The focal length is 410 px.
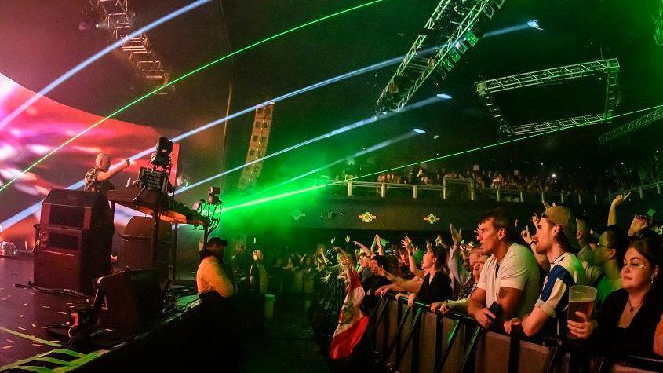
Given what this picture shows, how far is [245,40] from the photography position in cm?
1066

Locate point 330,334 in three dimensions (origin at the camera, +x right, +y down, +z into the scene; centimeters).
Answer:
(-2, 288, 800)

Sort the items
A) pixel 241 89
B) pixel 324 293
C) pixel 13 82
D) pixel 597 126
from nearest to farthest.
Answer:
pixel 13 82 → pixel 324 293 → pixel 241 89 → pixel 597 126

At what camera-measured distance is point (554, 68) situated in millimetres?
12500

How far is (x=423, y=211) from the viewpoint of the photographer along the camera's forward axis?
55.9 ft

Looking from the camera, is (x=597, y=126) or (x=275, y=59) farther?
(x=597, y=126)

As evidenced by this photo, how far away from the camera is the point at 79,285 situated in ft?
15.4

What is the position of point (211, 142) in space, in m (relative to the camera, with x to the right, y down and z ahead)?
(-3.14, -1.15, 10.77)

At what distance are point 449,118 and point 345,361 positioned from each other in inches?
608

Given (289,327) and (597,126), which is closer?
(289,327)

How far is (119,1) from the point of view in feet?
22.9

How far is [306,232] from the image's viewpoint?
694 inches

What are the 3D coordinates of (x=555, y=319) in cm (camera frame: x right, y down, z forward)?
(131, 78, 241)

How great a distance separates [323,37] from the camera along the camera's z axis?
11477mm

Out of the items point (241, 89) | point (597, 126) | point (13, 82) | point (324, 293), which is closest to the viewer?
point (13, 82)

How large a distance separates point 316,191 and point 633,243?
14.0 meters

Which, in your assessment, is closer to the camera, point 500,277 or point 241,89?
point 500,277

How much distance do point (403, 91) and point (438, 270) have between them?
33.8ft

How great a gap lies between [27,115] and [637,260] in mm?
10744

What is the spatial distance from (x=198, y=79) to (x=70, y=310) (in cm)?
790

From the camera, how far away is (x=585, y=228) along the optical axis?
13.0ft

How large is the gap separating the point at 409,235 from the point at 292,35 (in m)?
9.94

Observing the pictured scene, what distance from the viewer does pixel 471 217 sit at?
17.4 m
